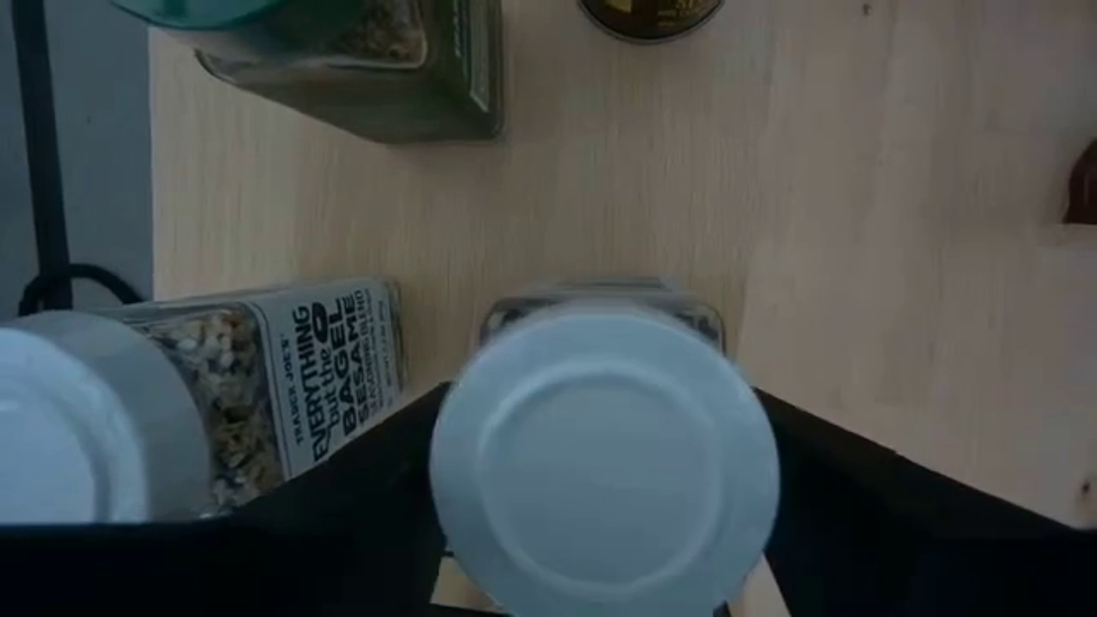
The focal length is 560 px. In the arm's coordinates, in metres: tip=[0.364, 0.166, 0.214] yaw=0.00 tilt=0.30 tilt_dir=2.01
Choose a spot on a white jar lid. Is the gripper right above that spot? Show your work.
White jar lid: at (600, 461)
Spot straight below the gripper: (604, 410)
Error right in the picture ≈ 0.001 m
Error up in the picture ≈ 0.003 m
Picture right, in the arm's axes = (cos(yaw), sin(yaw)) = (cos(0.00), sin(0.00)) = (1.000, 0.000)
Picture up, in the arm's axes = (-sin(yaw), cos(yaw)) = (0.000, 1.000)
Move = error right × picture right + error up × picture up = 0.001 × (1.000, 0.000) + 0.003 × (0.000, 1.000) = (0.001, 0.003) m
Target = tip + move = (0.364, 0.166) + (0.001, 0.003) = (0.365, 0.169) m
Distance to move = √(0.001² + 0.003²) = 0.003 m
Lined up (within 0.02 m)? 0.003 < 0.02, so yes
